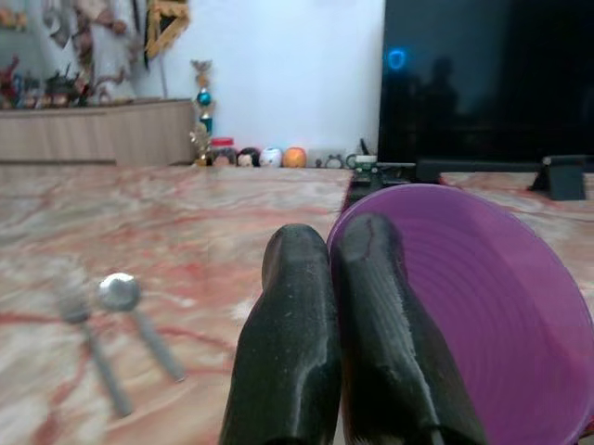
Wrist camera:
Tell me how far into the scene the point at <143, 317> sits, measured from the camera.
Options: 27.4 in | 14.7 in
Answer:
14.7 in
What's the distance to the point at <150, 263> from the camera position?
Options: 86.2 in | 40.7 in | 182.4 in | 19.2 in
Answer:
19.2 in
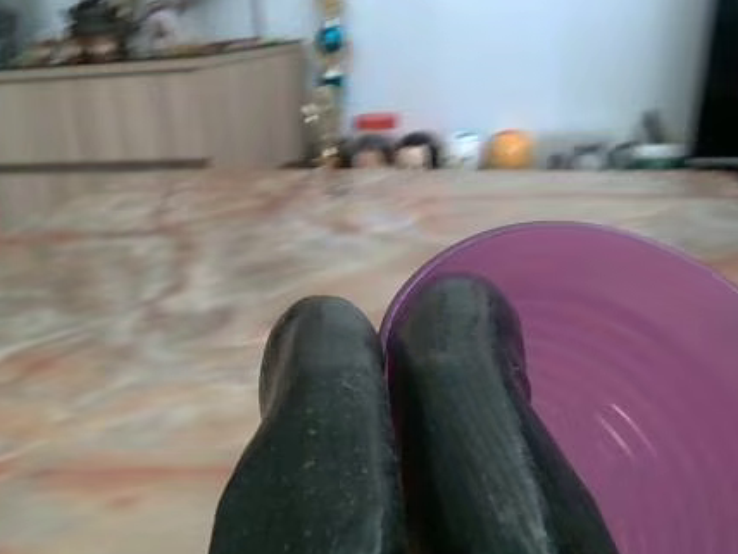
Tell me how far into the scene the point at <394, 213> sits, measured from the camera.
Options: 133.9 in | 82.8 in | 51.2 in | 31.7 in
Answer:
31.7 in
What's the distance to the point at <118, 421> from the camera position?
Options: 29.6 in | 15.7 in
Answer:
15.7 in
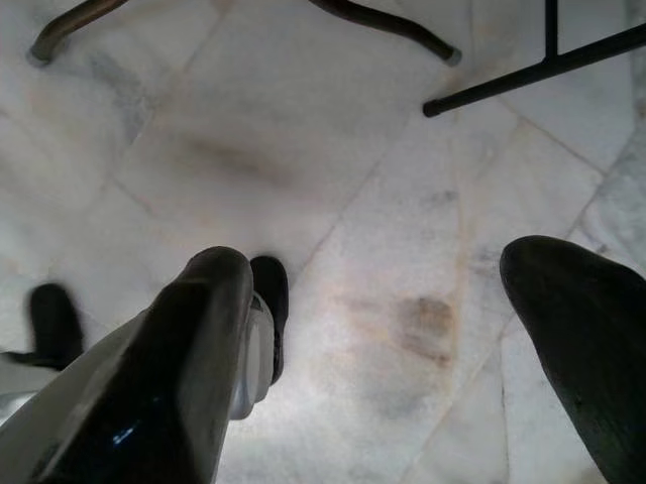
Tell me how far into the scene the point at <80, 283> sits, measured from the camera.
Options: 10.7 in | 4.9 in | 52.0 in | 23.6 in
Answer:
23.6 in
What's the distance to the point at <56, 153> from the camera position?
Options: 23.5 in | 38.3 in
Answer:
23.5 in
